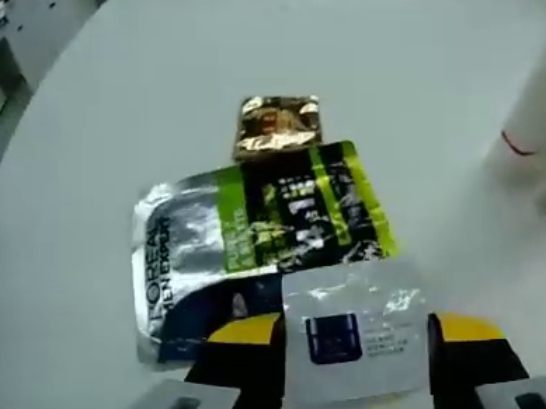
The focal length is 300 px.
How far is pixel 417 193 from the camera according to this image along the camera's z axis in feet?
0.559

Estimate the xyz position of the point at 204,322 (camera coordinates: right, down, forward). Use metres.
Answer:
(-0.039, 0.062, 0.148)

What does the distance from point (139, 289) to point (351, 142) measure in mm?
170

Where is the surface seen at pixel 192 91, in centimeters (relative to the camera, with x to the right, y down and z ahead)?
(-7.8, -10.1, 25.5)

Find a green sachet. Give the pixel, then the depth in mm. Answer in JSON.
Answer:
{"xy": [270, 238], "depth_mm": 167}

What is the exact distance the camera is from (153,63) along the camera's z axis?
29.8cm

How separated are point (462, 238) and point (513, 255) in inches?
1.50

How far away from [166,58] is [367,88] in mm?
231

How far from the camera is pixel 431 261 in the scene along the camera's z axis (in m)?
0.146

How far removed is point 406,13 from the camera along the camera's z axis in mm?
311

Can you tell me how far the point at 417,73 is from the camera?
23.5 centimetres

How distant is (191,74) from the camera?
27.0 centimetres

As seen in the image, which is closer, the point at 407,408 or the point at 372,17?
the point at 407,408

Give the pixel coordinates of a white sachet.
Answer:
[354,336]

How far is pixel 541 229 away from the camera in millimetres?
140

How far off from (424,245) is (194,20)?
15.87 inches

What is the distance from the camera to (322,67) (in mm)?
249

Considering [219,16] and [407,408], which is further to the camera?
[219,16]

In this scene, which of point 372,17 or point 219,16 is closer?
point 372,17
